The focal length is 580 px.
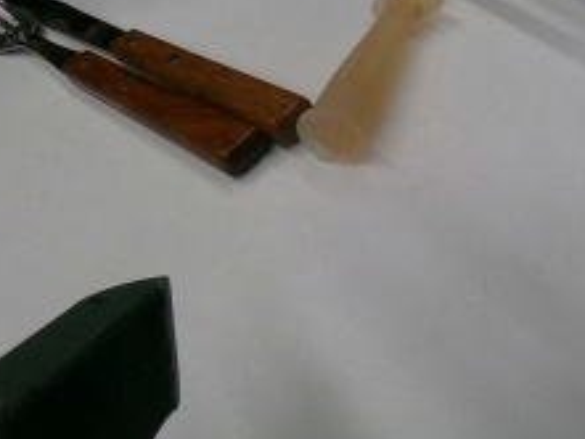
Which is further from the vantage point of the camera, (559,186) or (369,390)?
(559,186)

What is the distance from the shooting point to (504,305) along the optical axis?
0.421 ft

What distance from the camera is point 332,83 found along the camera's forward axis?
0.576ft

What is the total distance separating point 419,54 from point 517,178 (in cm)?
6.8

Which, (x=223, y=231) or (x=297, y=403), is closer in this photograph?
(x=297, y=403)

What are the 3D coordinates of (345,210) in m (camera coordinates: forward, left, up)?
(0.161, -0.015, 0.002)

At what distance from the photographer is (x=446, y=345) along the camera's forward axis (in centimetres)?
12.6

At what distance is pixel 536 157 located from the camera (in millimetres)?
155

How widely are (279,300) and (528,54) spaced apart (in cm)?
11.7

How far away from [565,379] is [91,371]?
0.092 m

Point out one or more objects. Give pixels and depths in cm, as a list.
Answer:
- fork [80,62]: 23.1 cm

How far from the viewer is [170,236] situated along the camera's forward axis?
0.173 metres

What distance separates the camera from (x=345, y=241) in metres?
0.154

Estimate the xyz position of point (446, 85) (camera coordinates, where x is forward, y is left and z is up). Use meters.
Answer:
(0.185, -0.050, 0.044)

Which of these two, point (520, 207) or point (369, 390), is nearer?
point (369, 390)

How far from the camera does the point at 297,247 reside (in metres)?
0.158

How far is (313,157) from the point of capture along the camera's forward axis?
7.04 inches

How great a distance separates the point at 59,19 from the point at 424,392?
0.228m
